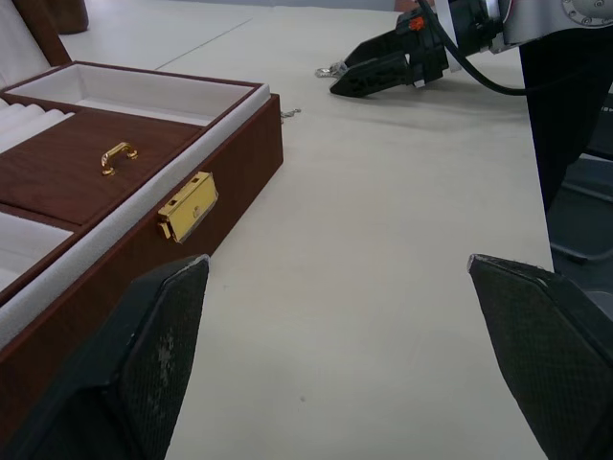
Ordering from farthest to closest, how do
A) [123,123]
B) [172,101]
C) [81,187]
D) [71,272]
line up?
[172,101]
[123,123]
[81,187]
[71,272]

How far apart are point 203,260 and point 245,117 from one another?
0.145 metres

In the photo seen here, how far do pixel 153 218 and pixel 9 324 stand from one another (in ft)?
0.200

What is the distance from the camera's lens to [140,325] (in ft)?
0.205

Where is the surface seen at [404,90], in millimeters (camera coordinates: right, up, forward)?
(97, 138, 375)

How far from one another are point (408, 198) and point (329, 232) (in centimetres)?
6.1

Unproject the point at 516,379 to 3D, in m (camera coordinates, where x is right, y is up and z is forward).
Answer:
(0.044, -0.032, 0.079)

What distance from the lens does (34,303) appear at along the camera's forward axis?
0.374 feet

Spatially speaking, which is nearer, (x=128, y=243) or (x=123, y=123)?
(x=128, y=243)

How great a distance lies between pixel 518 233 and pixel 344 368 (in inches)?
5.26

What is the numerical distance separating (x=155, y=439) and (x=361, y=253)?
0.508ft

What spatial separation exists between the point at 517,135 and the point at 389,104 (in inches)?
4.44

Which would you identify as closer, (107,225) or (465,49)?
(107,225)

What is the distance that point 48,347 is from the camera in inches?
4.64

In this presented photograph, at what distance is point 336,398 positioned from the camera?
5.81 inches

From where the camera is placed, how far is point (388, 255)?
0.206 meters

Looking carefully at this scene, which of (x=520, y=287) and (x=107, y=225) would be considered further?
(x=107, y=225)

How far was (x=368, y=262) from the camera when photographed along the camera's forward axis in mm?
203

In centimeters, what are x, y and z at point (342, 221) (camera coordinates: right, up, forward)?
(2.1, 0.4, 22.9)

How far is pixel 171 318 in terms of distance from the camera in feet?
0.242

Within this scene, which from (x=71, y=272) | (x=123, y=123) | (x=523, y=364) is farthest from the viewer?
(x=123, y=123)

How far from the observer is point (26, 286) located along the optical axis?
0.375 ft

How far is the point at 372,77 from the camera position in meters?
0.342
